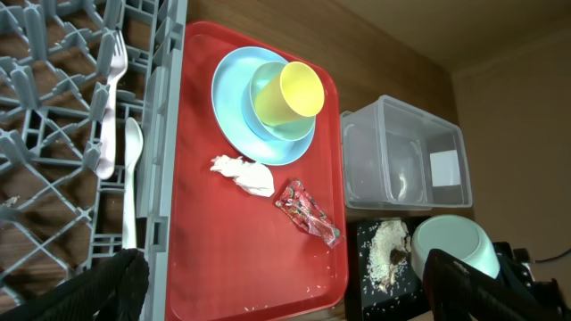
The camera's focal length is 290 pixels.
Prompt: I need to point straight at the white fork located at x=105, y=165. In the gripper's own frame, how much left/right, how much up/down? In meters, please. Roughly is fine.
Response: Left 0.18 m, down 0.06 m.

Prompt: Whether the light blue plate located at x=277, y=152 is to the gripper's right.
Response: No.

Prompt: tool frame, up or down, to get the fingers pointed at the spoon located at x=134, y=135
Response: Down.

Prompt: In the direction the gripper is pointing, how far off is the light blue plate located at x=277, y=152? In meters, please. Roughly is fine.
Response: Approx. 0.33 m.

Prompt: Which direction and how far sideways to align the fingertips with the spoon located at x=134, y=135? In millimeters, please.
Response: Left 160 mm.

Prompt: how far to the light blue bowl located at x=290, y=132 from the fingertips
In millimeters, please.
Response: Approx. 333 mm.

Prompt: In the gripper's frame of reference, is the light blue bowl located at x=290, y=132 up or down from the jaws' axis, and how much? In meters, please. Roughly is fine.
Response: Down 0.07 m.

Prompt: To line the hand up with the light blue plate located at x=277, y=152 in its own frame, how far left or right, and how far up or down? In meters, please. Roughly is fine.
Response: Left 0.01 m, down 0.11 m.

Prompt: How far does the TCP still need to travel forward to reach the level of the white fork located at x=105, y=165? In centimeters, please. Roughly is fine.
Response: Approx. 18 cm.

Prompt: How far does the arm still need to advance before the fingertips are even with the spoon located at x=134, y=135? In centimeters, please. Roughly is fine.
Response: Approx. 21 cm.

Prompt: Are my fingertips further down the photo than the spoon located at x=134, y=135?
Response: Yes.

